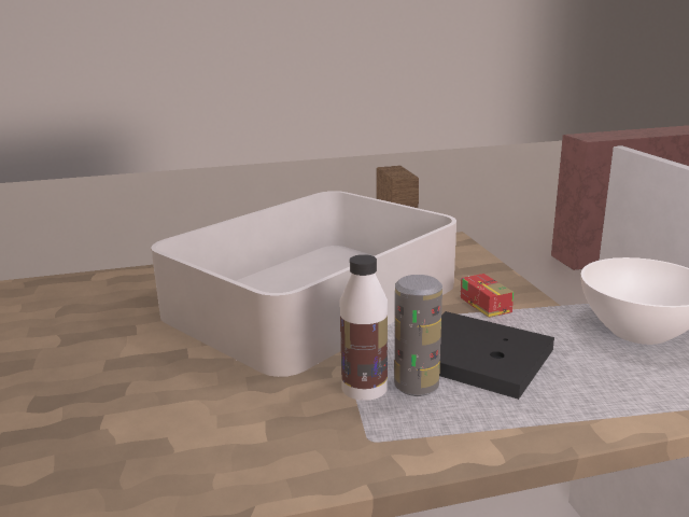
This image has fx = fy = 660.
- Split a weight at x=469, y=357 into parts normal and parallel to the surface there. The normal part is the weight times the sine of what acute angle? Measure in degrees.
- 90°
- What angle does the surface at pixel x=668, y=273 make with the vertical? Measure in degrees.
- 14°
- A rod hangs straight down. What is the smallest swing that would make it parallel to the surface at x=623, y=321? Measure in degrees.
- 29°
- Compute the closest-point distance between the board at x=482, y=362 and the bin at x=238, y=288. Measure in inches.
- 2 inches
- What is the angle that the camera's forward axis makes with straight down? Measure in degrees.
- 69°
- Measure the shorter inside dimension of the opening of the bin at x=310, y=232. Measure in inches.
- 11 inches
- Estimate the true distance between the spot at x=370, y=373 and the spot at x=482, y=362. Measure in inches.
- 6 inches
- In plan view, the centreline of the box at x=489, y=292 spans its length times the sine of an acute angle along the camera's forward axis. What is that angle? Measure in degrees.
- 68°
